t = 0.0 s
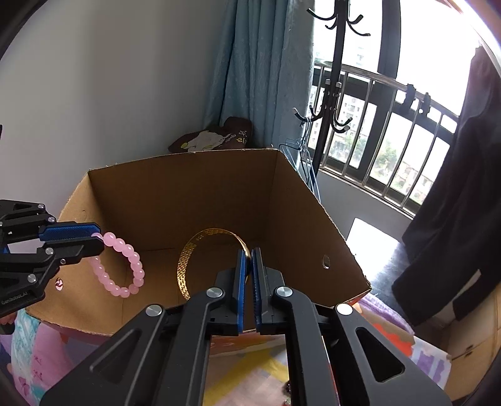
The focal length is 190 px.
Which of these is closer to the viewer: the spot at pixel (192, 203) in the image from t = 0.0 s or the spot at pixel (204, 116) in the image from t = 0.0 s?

spot at pixel (192, 203) in the image from t = 0.0 s

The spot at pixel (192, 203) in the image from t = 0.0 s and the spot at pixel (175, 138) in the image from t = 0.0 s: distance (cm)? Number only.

88.5

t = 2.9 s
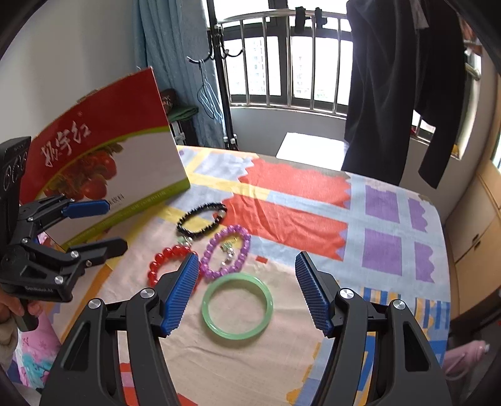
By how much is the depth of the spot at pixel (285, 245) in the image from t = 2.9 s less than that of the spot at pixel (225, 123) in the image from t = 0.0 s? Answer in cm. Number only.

80.4

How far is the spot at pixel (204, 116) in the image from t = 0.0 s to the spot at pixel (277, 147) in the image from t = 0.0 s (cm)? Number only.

53.7

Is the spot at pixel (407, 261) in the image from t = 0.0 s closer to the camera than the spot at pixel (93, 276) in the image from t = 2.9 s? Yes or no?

No.

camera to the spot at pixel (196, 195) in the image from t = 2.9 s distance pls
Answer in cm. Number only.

31.1

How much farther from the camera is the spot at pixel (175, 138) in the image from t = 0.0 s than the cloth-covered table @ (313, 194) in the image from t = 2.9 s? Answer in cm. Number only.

74.0

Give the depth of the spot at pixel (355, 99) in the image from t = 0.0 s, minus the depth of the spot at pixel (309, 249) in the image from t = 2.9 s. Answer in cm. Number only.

48.9

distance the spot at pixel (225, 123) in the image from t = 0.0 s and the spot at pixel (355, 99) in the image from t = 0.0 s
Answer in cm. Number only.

73.1

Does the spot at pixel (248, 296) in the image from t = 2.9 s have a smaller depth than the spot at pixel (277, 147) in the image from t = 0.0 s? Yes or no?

Yes.

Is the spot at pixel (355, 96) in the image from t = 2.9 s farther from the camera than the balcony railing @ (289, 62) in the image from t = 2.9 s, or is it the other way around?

balcony railing @ (289, 62) in the image from t = 2.9 s

